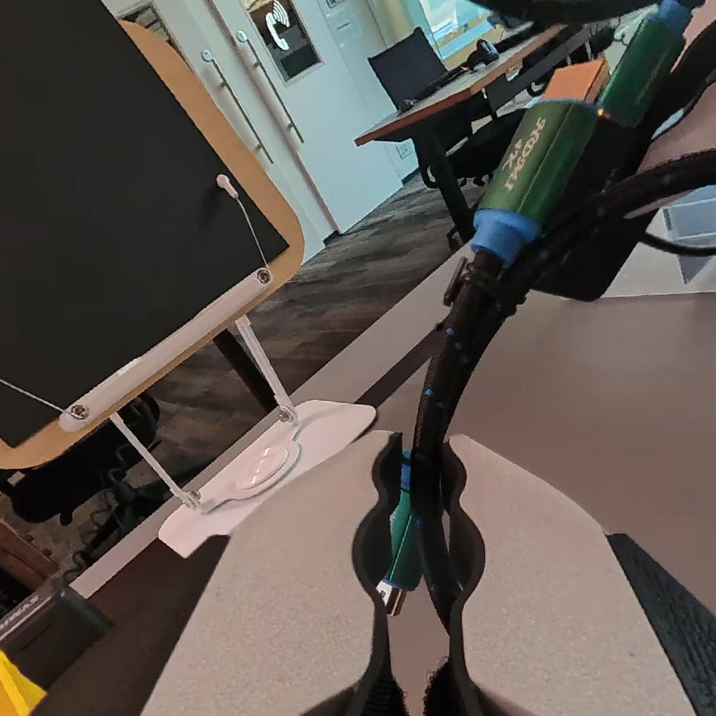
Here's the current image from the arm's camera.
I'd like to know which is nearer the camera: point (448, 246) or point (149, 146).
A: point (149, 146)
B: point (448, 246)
A
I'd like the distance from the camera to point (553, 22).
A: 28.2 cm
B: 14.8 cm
B
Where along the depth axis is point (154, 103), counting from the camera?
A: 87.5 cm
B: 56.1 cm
B
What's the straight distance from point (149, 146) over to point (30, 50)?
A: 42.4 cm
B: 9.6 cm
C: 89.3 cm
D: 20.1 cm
B
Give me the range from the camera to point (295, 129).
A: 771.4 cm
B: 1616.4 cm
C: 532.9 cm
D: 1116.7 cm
C
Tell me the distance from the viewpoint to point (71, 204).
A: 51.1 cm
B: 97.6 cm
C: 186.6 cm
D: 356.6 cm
A
